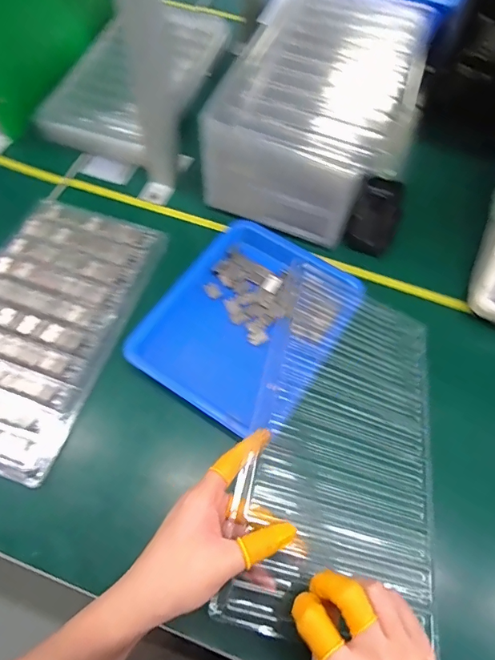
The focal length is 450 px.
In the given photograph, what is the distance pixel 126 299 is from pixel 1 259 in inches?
5.77

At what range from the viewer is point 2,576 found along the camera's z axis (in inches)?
40.43

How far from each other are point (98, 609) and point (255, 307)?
0.304 m

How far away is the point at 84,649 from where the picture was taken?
0.930 ft

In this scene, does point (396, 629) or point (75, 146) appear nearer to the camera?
point (396, 629)

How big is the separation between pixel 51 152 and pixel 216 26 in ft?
1.079

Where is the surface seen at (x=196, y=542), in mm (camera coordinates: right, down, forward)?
(-33, 138, 291)

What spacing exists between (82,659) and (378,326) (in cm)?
37.0

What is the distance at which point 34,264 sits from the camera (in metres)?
0.491

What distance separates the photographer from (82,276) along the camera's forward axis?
487mm

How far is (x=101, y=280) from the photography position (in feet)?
1.601

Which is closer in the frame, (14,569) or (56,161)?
(56,161)

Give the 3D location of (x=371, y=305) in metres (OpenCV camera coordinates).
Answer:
(0.132, -0.026, 0.480)

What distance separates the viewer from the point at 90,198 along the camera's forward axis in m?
0.564

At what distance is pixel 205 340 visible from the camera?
46.9 cm

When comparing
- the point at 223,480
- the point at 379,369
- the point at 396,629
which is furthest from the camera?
the point at 379,369

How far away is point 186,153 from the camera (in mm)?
578

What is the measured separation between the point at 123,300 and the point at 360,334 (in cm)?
25.3

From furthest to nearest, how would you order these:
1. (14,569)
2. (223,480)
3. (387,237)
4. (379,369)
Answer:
(14,569) → (387,237) → (379,369) → (223,480)

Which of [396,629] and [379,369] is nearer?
[396,629]

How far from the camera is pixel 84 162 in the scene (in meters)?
0.588

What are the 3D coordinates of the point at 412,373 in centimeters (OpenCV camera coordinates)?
(16.2, 4.3, 43.9)

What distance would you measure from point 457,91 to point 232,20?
14.66 inches
